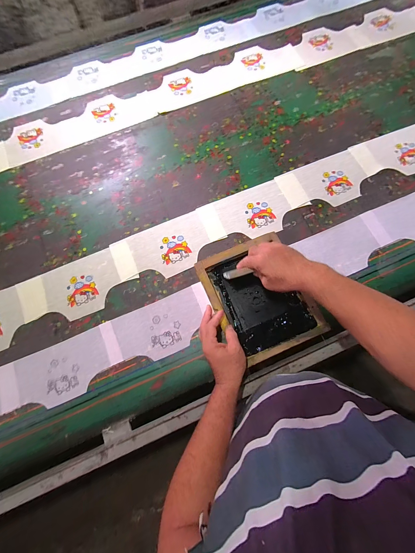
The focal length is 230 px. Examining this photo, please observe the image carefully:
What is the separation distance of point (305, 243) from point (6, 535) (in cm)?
201.8

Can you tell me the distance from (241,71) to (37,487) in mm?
1277

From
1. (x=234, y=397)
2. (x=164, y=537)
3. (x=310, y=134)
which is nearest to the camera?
(x=164, y=537)

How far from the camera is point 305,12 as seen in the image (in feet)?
2.829

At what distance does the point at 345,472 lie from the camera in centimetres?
24.9

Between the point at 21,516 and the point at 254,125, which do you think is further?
the point at 21,516

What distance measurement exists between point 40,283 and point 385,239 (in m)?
0.924

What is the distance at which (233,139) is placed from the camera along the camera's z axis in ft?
2.341

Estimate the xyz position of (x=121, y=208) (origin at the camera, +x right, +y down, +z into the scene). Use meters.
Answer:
(-0.246, -0.196, 0.663)

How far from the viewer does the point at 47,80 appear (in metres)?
0.793

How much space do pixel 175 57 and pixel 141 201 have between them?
0.572 meters

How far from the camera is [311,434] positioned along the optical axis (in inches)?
12.37

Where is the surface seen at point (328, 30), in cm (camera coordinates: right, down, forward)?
(42.8, -87.2, 82.0)

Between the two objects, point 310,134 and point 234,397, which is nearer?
point 234,397

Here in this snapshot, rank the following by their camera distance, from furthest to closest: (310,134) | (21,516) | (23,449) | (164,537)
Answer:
(21,516) → (310,134) → (23,449) → (164,537)

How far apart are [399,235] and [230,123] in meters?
0.594

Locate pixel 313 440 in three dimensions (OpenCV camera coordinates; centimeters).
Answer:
(14.0, 21.6, 30.4)

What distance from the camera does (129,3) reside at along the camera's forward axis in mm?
1149

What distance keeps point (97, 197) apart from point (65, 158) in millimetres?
167

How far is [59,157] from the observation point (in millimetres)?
700

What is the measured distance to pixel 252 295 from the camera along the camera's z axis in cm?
58.7

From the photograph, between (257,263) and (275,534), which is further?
(257,263)

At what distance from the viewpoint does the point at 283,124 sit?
0.723 metres
